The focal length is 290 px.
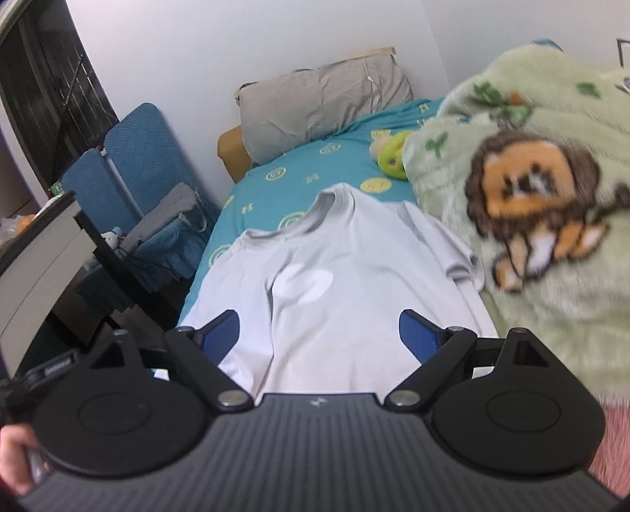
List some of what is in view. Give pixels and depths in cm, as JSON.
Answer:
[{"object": "cartoon lion", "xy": [528, 189], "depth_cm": 22.7}, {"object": "white short-sleeved cotton T-shirt", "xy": [315, 284], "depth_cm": 42.3}, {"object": "lime-green plush toy", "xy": [392, 160], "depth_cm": 61.6}, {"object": "grey rumpled pillow", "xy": [323, 102], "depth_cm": 98.9}]

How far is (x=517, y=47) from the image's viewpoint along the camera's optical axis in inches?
23.28

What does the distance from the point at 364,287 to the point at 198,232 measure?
2.929 ft

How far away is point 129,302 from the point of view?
1140 mm

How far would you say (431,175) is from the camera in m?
0.385

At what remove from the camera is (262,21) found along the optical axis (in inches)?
38.27

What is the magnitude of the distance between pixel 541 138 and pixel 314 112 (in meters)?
0.901

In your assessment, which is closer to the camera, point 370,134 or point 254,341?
point 254,341

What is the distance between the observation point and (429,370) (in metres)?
0.067

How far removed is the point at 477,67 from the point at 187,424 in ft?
4.197

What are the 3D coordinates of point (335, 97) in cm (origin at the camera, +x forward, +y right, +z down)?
(97.9, 5.6, -53.9)

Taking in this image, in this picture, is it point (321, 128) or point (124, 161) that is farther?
point (124, 161)

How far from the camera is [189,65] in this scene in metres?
1.042

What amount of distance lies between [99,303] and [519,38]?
6.508 ft

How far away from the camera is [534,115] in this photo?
238 millimetres

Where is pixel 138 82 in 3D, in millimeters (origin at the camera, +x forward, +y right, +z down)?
(1042, -869, -775)

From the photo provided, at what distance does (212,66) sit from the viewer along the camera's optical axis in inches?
41.67

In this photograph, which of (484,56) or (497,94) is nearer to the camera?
(497,94)
